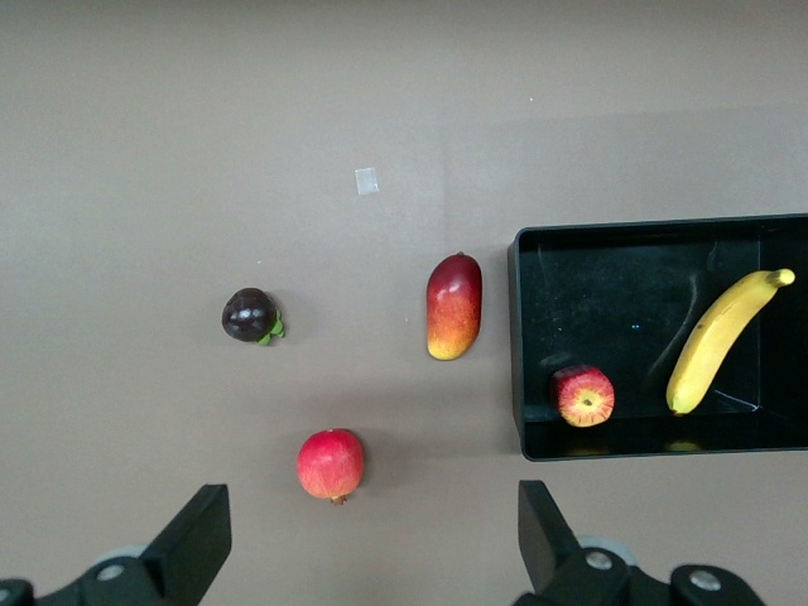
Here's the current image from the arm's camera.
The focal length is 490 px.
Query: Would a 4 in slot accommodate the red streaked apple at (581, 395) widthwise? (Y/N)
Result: Y.
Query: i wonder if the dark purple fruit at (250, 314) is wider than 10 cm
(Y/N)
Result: N.
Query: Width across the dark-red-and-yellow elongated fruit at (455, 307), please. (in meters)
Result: Roughly 0.062 m.
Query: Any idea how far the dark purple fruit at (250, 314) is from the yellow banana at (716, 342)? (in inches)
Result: Roughly 20.8 in.
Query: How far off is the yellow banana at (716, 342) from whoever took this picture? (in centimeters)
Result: Roughly 55.2 cm.
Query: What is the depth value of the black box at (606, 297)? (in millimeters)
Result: Roughly 587 mm.
